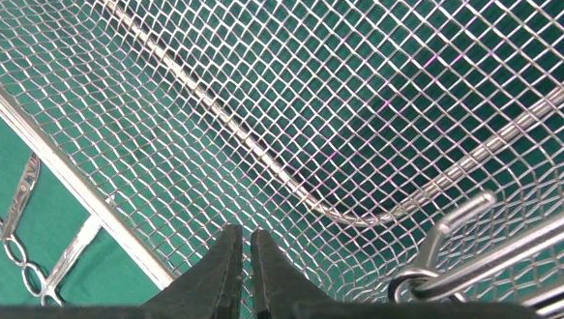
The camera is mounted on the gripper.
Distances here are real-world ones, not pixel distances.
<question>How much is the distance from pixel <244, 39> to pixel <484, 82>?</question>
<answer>9.4 cm</answer>
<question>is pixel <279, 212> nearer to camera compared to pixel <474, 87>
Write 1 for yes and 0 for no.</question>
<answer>0</answer>
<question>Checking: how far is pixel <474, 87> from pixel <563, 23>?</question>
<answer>3.0 cm</answer>
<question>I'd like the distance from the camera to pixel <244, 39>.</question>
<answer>18.1 cm</answer>
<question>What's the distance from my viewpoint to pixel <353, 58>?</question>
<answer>16.7 cm</answer>
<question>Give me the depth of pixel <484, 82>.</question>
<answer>15.1 cm</answer>
